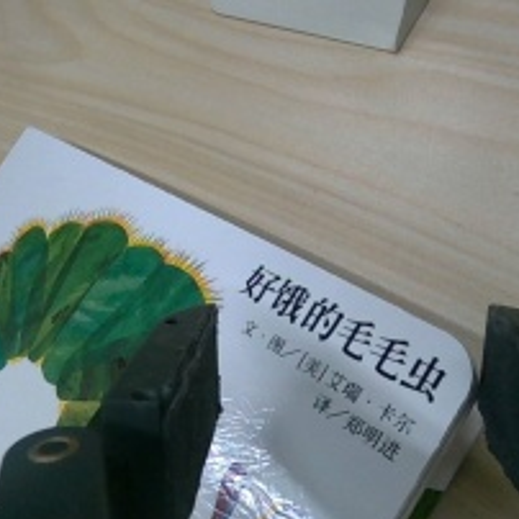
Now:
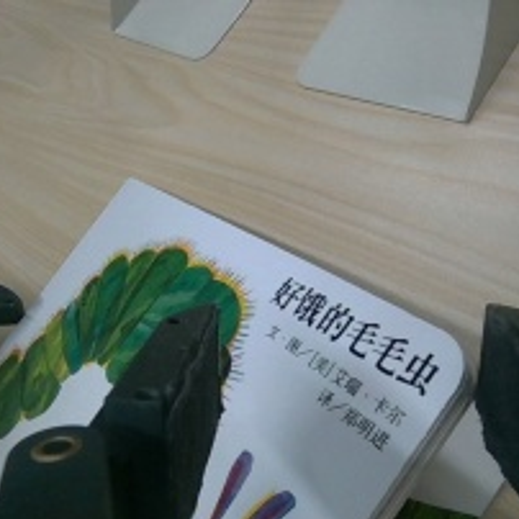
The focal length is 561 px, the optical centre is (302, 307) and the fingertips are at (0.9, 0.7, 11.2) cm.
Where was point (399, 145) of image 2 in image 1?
[322, 79]
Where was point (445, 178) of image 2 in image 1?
[371, 116]
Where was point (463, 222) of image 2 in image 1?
[390, 165]
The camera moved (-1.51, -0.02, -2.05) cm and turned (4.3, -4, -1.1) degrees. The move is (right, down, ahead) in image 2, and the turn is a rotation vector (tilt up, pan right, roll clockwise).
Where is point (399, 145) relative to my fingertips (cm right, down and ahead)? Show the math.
Match in image 1: (322, 79)
Lens distortion: small
Corrected for the turn = (322, 79) rotated by (-4.3, 4, 1.1) degrees = (364, 126)
Shift in x = 364 - 399 = -35 px
Pixels from centre = 364 - 302 = 62 px
Depth = (focal length · move right - pixels from centre · move ahead) / shift = (561 · (-1.51) - 62 · (-2.05)) / (-35) = (-847.11 - (-127.1)) / (-35) = -720.01 / (-35) = 20.6 cm
Right of the camera = (x - centre x) · depth / focal length = (399 - 302) · 20.6 / 561 = 3.6 cm
Down from the camera = (y - centre y) · depth / focal length = (145 - 307) · 20.6 / 561 = -5.9 cm
Offset = (right, down, depth) - fingertips = (3.6, -5.9, 20.6) - (0.9, 0.7, 11.2) = (2.7, -6.6, 9.4) cm
Is that point where the fingertips would close? no
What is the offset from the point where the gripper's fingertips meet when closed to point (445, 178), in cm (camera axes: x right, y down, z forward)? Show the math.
Match in image 1: (371, 116)
Lens distortion: small
Corrected for the turn = (371, 116) rotated by (-4.3, 4, 1.1) degrees = (412, 162)
Shift in x = 412 - 445 = -33 px
Pixels from centre = 412 - 302 = 110 px
Depth = (focal length · move right - pixels from centre · move ahead) / shift = (561 · (-1.51) - 110 · (-2.05)) / (-33) = (-847.11 - (-225.5)) / (-33) = -621.61 / (-33) = 18.8 cm
Right of the camera = (x - centre x) · depth / focal length = (445 - 302) · 18.8 / 561 = 4.8 cm
Down from the camera = (y - centre y) · depth / focal length = (178 - 307) · 18.8 / 561 = -4.3 cm
Offset = (right, down, depth) - fingertips = (4.8, -4.3, 18.8) - (0.9, 0.7, 11.2) = (3.9, -5.0, 7.6) cm
Is that point where the fingertips would close? no
